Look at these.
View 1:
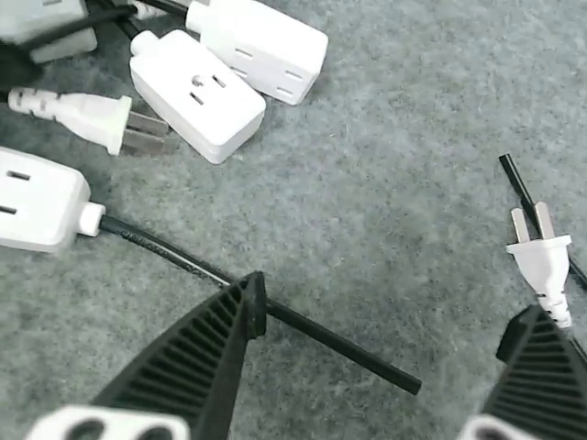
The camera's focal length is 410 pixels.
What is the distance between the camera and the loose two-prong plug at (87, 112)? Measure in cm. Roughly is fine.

About 15 cm.

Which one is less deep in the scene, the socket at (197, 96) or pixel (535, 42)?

The socket at (197, 96) sits closer.

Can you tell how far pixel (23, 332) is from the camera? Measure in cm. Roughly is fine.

Somewhere near 14 cm.

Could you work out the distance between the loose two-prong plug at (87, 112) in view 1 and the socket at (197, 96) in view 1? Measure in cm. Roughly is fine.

That's roughly 4 cm.

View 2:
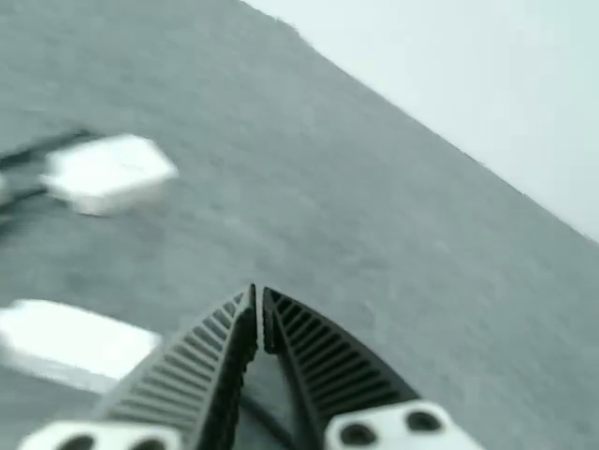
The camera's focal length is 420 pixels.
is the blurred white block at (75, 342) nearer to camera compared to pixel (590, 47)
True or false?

true

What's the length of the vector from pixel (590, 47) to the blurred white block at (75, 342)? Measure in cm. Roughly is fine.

Roughly 43 cm in a straight line.

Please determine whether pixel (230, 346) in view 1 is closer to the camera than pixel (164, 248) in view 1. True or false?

true

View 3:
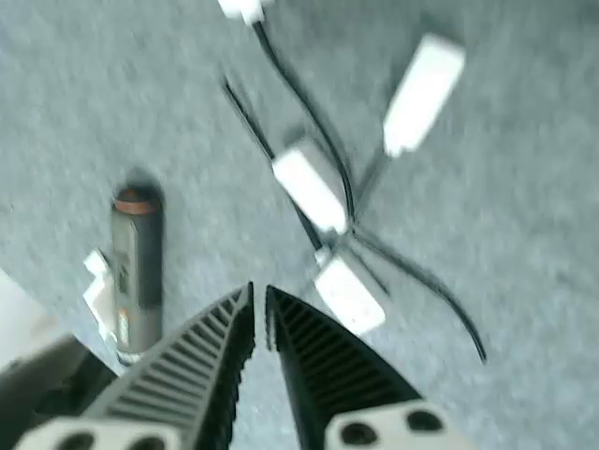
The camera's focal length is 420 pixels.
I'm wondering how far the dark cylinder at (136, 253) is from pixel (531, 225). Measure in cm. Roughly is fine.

~27 cm

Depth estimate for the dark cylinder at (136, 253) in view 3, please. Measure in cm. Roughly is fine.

About 32 cm.

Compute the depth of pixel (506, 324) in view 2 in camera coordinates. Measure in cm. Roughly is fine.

31 cm or so.

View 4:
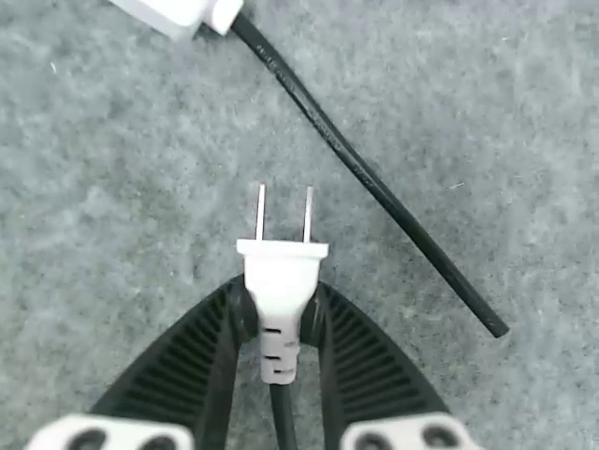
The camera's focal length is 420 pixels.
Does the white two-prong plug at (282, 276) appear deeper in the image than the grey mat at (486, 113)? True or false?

false

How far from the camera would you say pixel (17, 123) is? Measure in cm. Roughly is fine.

12 cm or so.

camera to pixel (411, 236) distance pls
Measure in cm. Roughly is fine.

Close to 15 cm.

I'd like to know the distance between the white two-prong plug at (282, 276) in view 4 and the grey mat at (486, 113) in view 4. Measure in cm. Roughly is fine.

About 10 cm.

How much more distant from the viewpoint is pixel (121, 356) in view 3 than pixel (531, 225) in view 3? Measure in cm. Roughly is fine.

Something like 14 cm.

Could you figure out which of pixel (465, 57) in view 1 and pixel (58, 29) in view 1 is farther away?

I'd go with pixel (465, 57) in view 1.

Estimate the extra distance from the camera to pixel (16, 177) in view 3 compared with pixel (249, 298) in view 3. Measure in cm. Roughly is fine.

Roughly 27 cm farther from the camera.

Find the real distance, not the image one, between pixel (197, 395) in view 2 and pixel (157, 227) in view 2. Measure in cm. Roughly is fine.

15 cm

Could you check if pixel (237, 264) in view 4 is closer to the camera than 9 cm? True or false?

false

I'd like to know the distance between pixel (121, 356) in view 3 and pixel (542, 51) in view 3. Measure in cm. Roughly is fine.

About 38 cm apart.

